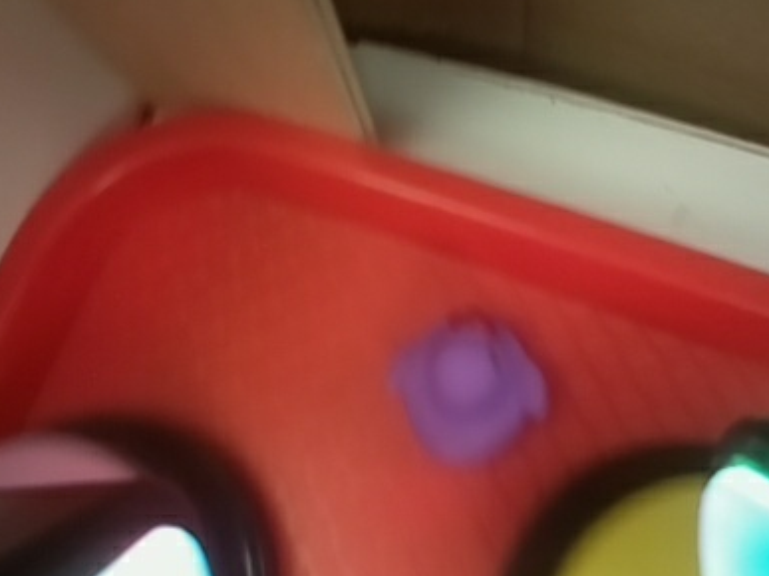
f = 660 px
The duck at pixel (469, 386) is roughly 3.0 cm across.
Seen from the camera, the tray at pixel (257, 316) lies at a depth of 16.7 cm.
